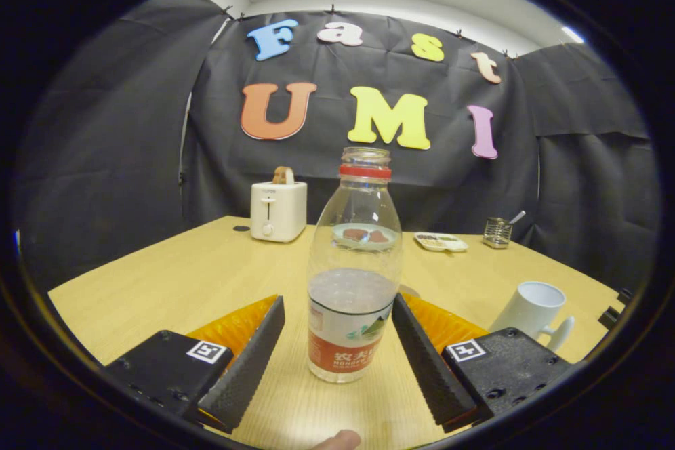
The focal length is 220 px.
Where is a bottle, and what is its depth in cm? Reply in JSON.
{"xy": [355, 255], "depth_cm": 11.6}
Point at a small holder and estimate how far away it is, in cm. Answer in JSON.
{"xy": [497, 232], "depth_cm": 60.0}
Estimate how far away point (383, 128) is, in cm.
80.0
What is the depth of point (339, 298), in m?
0.119
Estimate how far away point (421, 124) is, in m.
0.801
